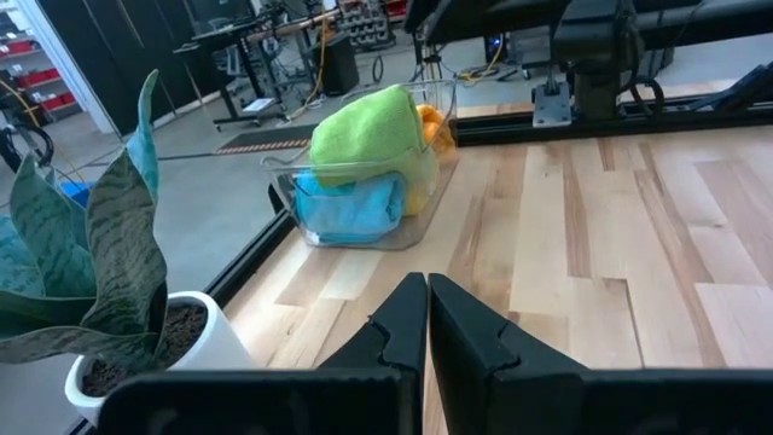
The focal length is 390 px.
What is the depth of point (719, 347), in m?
0.246
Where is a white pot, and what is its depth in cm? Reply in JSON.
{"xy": [219, 352], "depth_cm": 26.3}
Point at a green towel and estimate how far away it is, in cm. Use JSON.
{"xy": [368, 137], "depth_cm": 38.1}
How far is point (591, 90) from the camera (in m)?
0.505
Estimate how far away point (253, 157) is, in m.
3.314
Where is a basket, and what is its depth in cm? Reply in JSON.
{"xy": [333, 222], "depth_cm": 41.4}
